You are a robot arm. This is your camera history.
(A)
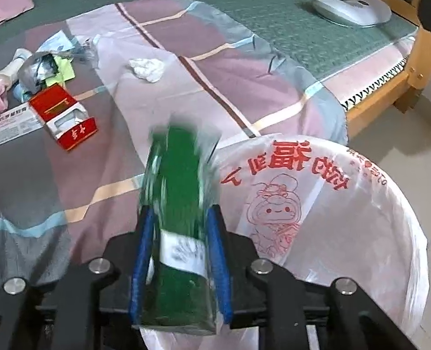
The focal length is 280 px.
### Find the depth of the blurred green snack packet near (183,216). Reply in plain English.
That's 10.9 centimeters.

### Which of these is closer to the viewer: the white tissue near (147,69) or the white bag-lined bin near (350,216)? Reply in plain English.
The white bag-lined bin is closest.

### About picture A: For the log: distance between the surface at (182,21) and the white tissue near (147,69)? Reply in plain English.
~25.3 centimeters

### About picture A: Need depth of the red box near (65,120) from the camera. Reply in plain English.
32.4 centimeters, roughly.

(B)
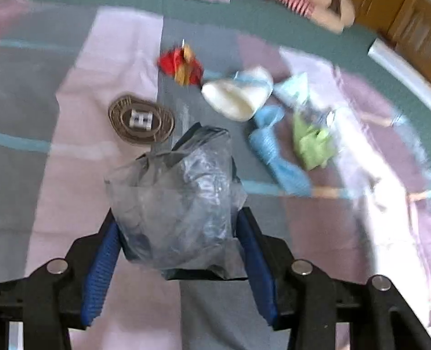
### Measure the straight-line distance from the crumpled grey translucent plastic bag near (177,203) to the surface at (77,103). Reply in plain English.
Estimated: 26.2 centimeters.

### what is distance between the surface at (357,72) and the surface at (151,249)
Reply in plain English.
It's about 83.4 centimeters.

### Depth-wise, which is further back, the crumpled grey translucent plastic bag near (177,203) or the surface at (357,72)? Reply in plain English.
The surface at (357,72), I'd say.

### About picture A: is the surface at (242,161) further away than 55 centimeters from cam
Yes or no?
No

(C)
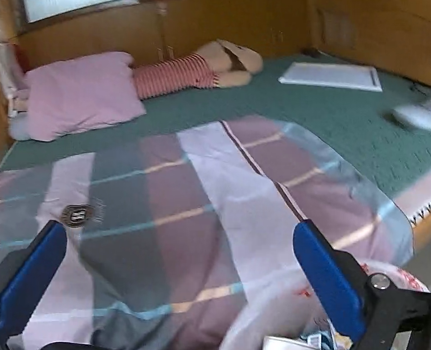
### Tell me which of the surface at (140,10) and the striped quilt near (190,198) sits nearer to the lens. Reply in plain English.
The striped quilt near (190,198) sits closer.

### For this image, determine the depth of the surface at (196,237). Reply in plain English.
It's 50.1 centimeters away.

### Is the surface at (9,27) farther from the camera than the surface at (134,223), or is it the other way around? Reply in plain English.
the surface at (9,27)

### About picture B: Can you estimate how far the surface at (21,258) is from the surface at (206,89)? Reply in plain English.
Approximately 31.8 centimeters.

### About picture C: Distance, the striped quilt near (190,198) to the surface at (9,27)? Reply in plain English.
Approximately 144.1 centimeters.

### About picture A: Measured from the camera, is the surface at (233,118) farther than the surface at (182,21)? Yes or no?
No

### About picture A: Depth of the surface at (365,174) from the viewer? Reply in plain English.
Estimated at 28.1 centimeters.

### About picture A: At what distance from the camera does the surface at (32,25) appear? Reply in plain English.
It's roughly 59.4 centimeters from the lens.

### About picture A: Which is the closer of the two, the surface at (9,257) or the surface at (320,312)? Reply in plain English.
The surface at (320,312), I think.

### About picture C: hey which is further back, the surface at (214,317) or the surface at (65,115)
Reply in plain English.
The surface at (65,115) is farther.

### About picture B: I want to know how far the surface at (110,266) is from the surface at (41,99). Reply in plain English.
28.3 centimeters or so.

